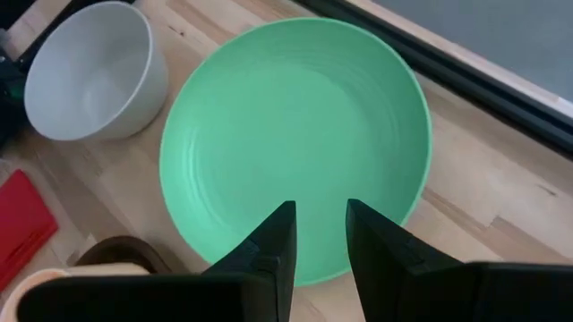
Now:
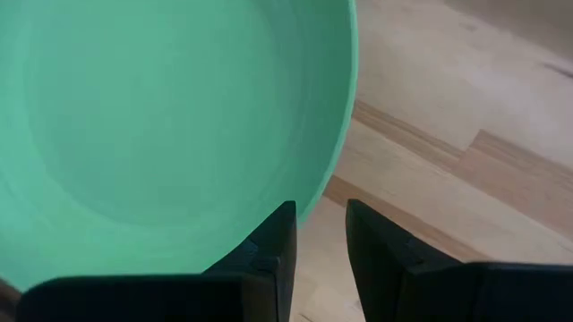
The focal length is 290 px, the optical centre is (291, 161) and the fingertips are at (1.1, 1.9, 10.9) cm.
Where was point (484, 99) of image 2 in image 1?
[501, 198]
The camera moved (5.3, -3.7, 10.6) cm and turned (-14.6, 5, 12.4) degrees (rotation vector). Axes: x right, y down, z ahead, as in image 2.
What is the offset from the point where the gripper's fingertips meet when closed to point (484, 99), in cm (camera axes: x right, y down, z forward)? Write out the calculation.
Same point in image 1: (501, 198)
Lens distortion: small, but the shift is too small to rely on once the turn is undone
Depth by eye ~ 14.3 cm
Right of the camera = (x - centre x) * depth / focal length = (484 - 291) * 14.3 / 290 = 9.5 cm
Down from the camera = (y - centre y) * depth / focal length = (99 - 161) * 14.3 / 290 = -3.1 cm
From the fingertips = (right, down, depth) - fingertips = (9.5, -3.1, 14.3) - (1.1, 1.9, 10.9) = (8.4, -5.0, 3.4) cm
If I closed now, would that point be between the fingertips? no
